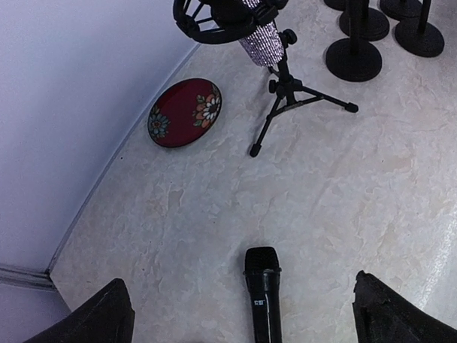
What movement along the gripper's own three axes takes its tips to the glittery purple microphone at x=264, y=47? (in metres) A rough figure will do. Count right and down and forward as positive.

(0.02, -0.08, 0.20)

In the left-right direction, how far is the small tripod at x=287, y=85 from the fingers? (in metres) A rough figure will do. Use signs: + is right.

0.07

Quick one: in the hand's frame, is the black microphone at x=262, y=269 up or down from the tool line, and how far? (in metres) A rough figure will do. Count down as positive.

0.17

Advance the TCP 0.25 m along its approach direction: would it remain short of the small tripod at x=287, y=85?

yes

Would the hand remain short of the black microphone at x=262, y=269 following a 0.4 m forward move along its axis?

no

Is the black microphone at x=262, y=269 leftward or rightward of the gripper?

right

